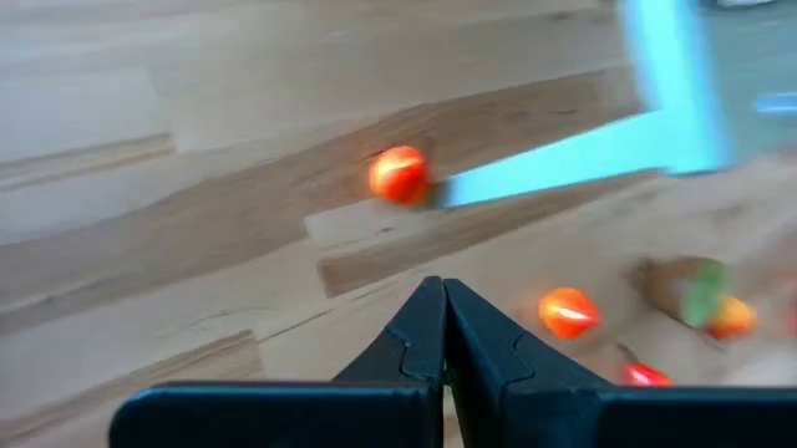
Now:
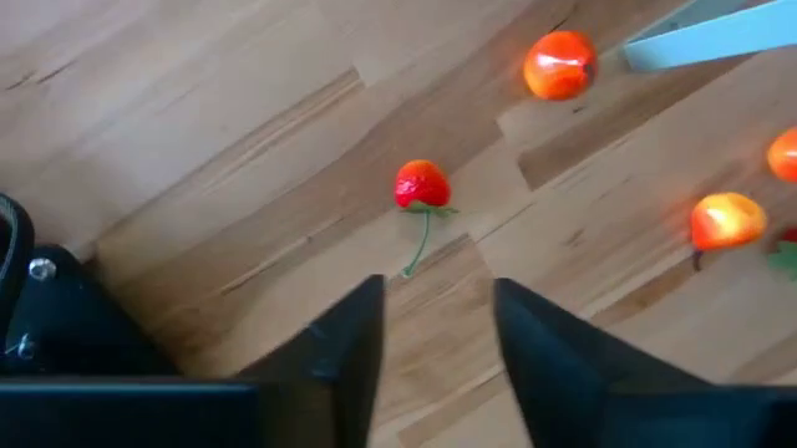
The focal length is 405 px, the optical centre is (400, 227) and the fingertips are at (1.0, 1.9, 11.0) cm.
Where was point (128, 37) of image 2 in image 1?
out of view
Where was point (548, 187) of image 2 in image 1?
[346, 298]
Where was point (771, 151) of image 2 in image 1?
[545, 305]
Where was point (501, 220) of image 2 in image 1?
[291, 323]
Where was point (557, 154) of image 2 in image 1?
[359, 267]
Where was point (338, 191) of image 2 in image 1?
[106, 250]
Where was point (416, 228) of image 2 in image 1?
[191, 312]
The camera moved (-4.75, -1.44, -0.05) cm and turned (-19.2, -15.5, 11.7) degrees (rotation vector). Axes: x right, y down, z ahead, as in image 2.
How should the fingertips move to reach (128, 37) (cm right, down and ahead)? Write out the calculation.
Same point in image 1: out of view, so can't triangulate
Estimated depth: about 17.0 cm
Right of the camera: about -11.6 cm
Down from the camera: about -8.1 cm
Offset = (right, down, depth) - fingertips = (-11.6, -8.1, 17.0) - (1.0, 1.9, 11.0) = (-12.6, -10.0, 6.0) cm
Between the fingers? no
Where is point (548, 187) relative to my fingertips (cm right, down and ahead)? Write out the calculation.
Same point in image 1: (346, 298)
Lens distortion: small
Without the rotation = (346, 298) rotated by (19.2, 15.5, -11.7) degrees = (458, 159)
Disparity in x = 458 - 548 = -90 px
Pixels from centre = 458 - 400 = 58 px
Depth = (focal length * move right - pixels from centre * move ahead) / disparity = (405 * (-4.75) - 58 * (-0.05)) / (-90) = (-1923.75 - (-2.9)) / (-90) = -1920.85 / (-90) = 21.3 cm
Right of the camera = (x - centre x) * depth / focal length = (548 - 400) * 21.3 / 405 = 7.8 cm
Down from the camera = (y - centre y) * depth / focal length = (187 - 227) * 21.3 / 405 = -2.1 cm
Offset = (right, down, depth) - fingertips = (7.8, -2.1, 21.3) - (1.0, 1.9, 11.0) = (6.8, -4.0, 10.3) cm
Between the fingers? no
